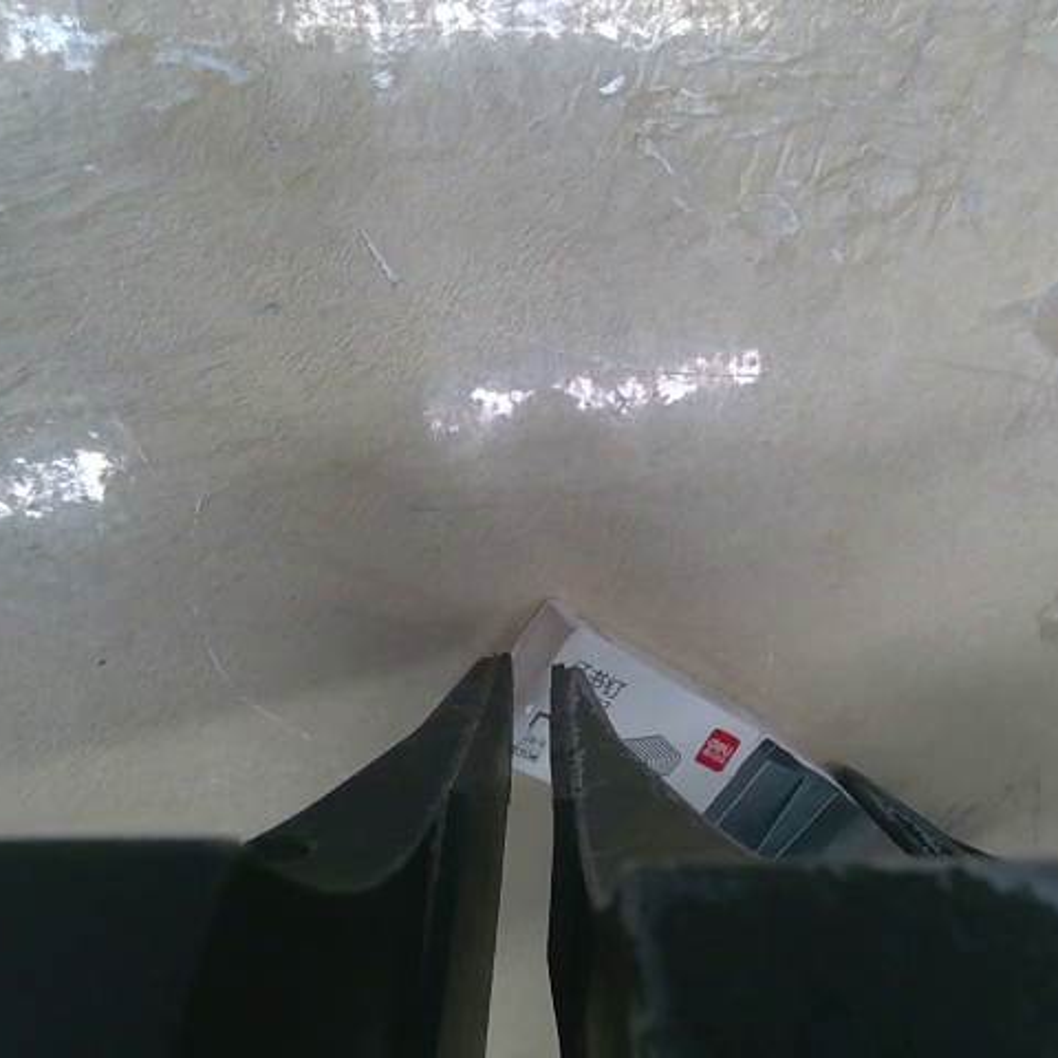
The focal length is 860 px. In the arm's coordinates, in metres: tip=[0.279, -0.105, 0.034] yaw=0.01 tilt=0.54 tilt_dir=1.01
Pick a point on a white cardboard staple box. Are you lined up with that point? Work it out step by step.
White cardboard staple box: pixel (772, 799)
Where the gripper would land: (499, 616)
Offset right in the picture ≈ 0.058 m
Offset up in the picture ≈ -0.051 m
Picture right, in the arm's axes = (cos(yaw), sin(yaw)) = (cos(0.01), sin(0.01)) = (1.000, 0.010)
Picture up, in the arm's axes = (-sin(yaw), cos(yaw)) = (-0.010, 1.000)
Move = offset right × picture right + offset up × picture up = 0.058 × (1.000, 0.010) + (-0.051) × (-0.010, 1.000) = (0.059, -0.050) m
Goal = tip + move = (0.279, -0.105) + (0.059, -0.050) = (0.338, -0.155) m
Length of the move = √(0.059² + (-0.050)²) = 0.077 m
Lined up (within 0.02 m)? 0.077 ≥ 0.02, so no
